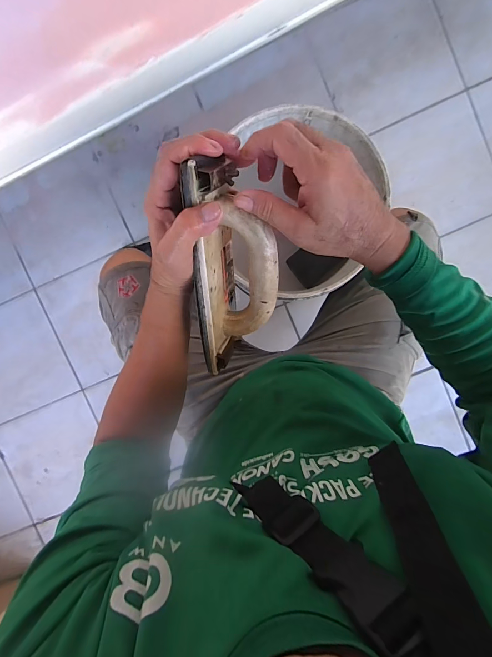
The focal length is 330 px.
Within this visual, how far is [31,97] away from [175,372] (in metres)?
0.400

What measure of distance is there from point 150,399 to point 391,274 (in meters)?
0.297

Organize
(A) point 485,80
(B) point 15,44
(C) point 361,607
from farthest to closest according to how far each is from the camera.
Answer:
(A) point 485,80 > (B) point 15,44 > (C) point 361,607

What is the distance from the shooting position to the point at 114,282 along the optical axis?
1.850 feet

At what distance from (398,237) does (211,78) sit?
2.582ft

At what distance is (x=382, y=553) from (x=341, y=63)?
3.279 feet

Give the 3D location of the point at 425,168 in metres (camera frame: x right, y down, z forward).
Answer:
(0.440, -0.394, 0.806)

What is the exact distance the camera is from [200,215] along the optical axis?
0.876 ft

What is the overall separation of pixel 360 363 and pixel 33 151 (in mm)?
636

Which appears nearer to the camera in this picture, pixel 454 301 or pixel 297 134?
pixel 297 134

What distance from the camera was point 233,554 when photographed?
0.736 ft

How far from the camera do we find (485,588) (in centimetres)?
18.6

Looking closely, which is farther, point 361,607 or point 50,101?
point 50,101

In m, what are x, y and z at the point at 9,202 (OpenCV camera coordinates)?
(-0.634, -0.339, 0.880)

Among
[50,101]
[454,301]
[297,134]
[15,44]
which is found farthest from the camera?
[50,101]

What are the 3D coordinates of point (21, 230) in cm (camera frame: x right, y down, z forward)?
(-61.0, -26.5, 89.1)

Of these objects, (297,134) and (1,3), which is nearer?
(297,134)

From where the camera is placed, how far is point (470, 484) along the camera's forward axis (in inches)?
9.50

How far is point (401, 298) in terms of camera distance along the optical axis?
1.037 feet

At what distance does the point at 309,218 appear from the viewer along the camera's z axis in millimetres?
277

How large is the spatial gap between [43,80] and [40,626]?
21.32 inches

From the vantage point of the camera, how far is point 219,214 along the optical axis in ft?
0.884

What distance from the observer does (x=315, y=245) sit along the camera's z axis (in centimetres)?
28.7
